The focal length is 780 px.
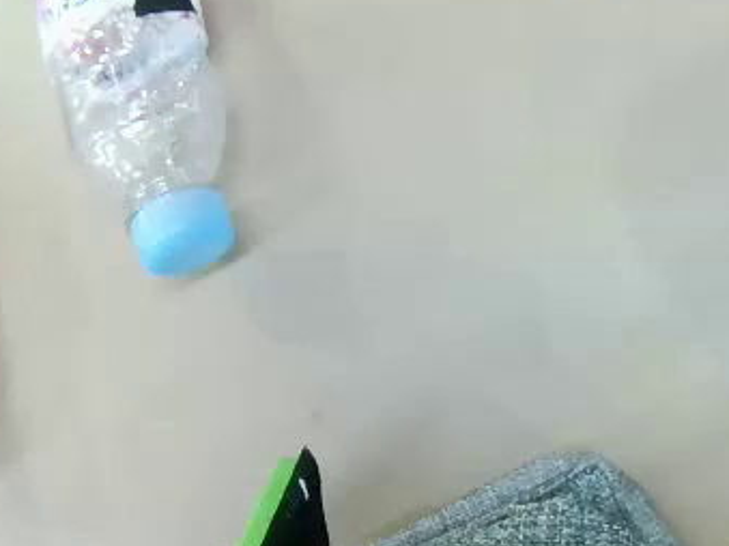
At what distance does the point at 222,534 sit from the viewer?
8.60 inches

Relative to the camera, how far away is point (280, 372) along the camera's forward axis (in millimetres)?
228

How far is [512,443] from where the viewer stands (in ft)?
0.691

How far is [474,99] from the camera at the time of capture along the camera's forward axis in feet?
0.765

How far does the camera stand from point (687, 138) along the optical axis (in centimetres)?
21.8

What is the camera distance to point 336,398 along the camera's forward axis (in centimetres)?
22.3

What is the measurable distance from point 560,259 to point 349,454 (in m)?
0.083

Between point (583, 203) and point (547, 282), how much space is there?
26mm

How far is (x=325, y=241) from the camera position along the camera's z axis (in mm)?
232

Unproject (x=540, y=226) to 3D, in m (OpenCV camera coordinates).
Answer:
(0.051, -0.014, 0.223)

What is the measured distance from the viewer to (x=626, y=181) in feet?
0.721

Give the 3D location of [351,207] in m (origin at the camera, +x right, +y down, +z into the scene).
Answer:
(-0.004, -0.020, 0.233)

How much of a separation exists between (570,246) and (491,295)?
2.7cm

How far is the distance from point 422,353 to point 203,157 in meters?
0.090

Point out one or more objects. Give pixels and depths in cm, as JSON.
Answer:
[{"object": "blue cap", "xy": [183, 231], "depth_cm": 22.0}]
